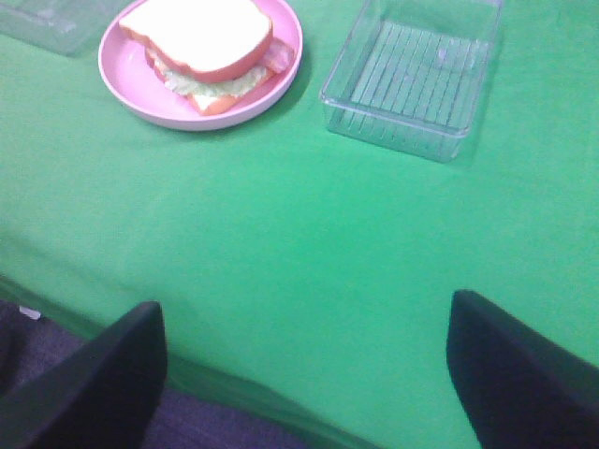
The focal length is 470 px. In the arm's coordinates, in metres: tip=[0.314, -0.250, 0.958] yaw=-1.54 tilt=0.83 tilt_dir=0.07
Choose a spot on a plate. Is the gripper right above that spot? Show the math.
Plate: at (127, 75)
Going straight down, the gripper lands at: (306, 400)
Offset right in the image ≈ -0.179 m
Offset up in the image ≈ 0.315 m
Image right, in the arm's axes = (cos(yaw), sin(yaw)) = (cos(-1.54), sin(-1.54)) = (0.031, -1.000)
Image up, in the arm's axes = (-sin(yaw), cos(yaw)) = (1.000, 0.031)
Move = offset right · image right + offset up · image up = -0.179 · (0.031, -1.000) + 0.315 · (1.000, 0.031) = (0.309, 0.189) m
New position = tip + move = (0.314, -0.250) + (0.309, 0.189) = (0.623, -0.061) m
Distance to move = √(0.309² + 0.189²) = 0.362 m
Lined up (within 0.02 m)? 0.362 ≥ 0.02, so no
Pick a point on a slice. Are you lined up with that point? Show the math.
Slice: at (211, 41)
Going straight down, the gripper lands at: (306, 400)
Offset right in the image ≈ -0.085 m
Offset up in the image ≈ 0.316 m
Image right, in the arm's axes = (cos(yaw), sin(yaw)) = (cos(-1.54), sin(-1.54)) = (0.031, -1.000)
Image up, in the arm's axes = (-sin(yaw), cos(yaw)) = (1.000, 0.031)
Move = offset right · image right + offset up · image up = -0.085 · (0.031, -1.000) + 0.316 · (1.000, 0.031) = (0.313, 0.095) m
New position = tip + move = (0.314, -0.250) + (0.313, 0.095) = (0.627, -0.155) m
Distance to move = √(0.313² + 0.095²) = 0.327 m
Lined up (within 0.02 m)? 0.327 ≥ 0.02, so no
